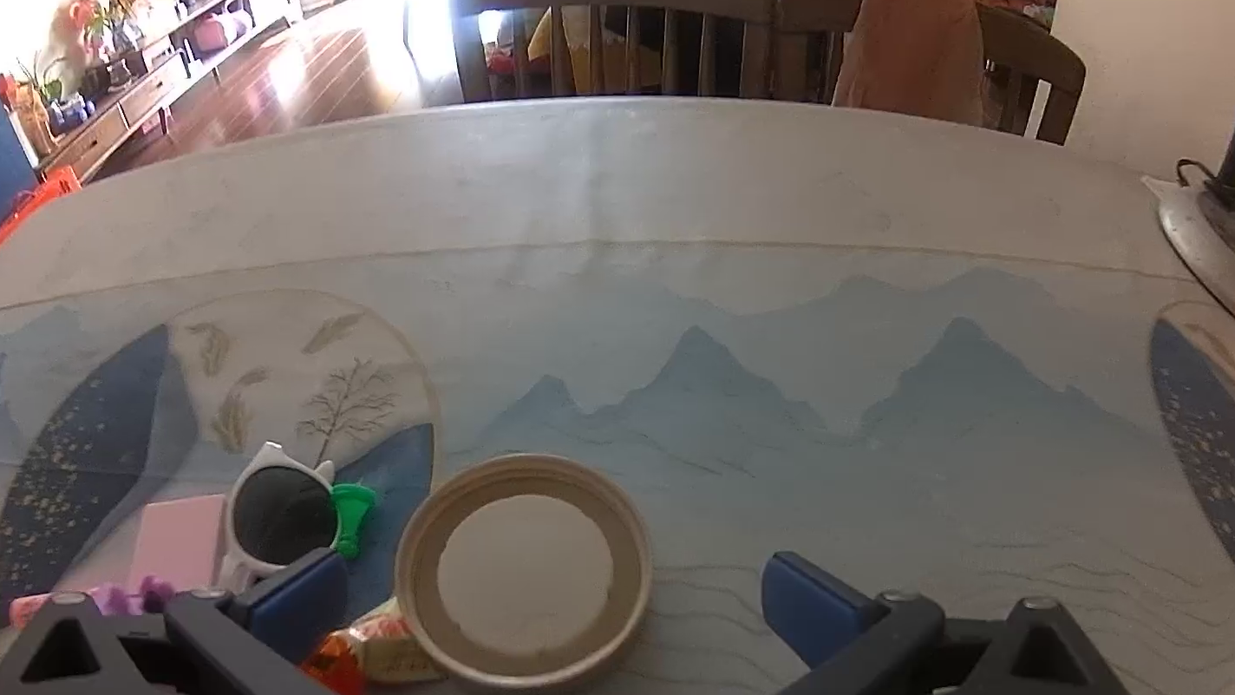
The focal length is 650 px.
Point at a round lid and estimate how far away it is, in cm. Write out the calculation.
Position in the image: (520, 586)
Opposite edges: (396, 571), (650, 571)
Apparent size = 650 - 396 = 254 px
Physical size: about 7.6 cm
Distance = focal length * physical size / apparent size = 650 * 7.6 / 254 = 19.4 cm
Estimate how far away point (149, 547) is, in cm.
21.3
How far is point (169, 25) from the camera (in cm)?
246.6
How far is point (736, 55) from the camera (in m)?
0.803
